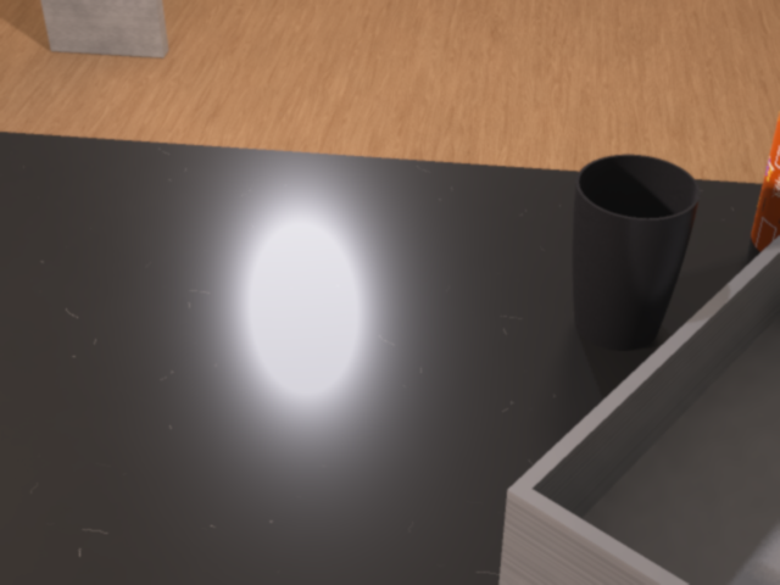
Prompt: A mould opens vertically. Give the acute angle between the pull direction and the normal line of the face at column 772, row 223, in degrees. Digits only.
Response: 90

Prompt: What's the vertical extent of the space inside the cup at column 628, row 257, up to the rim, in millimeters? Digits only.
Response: 82

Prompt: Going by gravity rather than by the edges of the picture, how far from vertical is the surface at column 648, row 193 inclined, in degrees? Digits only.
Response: 3

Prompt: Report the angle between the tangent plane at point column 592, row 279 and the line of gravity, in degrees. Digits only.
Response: 5

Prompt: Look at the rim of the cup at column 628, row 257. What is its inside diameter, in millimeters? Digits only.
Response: 59

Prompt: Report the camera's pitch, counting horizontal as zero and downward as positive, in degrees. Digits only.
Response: 38

